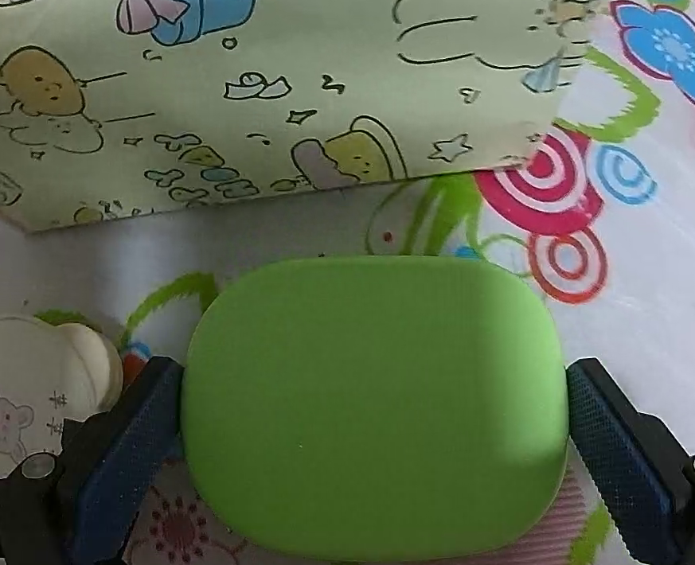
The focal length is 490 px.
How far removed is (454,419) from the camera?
10.2cm

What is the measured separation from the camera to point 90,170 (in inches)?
4.90

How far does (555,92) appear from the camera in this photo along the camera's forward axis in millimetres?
123

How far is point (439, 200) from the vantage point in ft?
0.53

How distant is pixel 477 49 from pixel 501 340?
6.9cm

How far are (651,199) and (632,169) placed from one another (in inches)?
0.56

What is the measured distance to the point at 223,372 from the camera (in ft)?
0.36

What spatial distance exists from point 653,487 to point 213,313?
10.0cm

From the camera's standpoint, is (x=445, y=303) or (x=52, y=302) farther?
(x=52, y=302)

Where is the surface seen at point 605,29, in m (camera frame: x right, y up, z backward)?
(0.128, 0.123, -0.195)

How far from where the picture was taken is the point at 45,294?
0.502 ft

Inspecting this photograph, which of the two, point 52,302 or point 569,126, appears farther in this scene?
point 569,126

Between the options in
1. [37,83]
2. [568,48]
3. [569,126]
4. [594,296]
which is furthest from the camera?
[569,126]

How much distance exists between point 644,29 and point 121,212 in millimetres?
258

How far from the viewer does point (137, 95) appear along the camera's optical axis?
0.321 ft

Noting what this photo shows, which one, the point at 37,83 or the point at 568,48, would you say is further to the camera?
the point at 568,48

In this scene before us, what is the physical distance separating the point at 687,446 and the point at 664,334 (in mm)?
41

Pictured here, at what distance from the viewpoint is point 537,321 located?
10.9cm

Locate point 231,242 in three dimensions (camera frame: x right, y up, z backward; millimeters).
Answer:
(-38, 13, -159)

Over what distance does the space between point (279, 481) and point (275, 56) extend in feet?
0.30

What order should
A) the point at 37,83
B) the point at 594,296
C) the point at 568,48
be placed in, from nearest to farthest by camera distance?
1. the point at 37,83
2. the point at 568,48
3. the point at 594,296

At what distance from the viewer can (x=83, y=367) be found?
12.5 cm

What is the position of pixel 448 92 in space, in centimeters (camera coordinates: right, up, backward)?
(2.6, 4.8, -11.7)
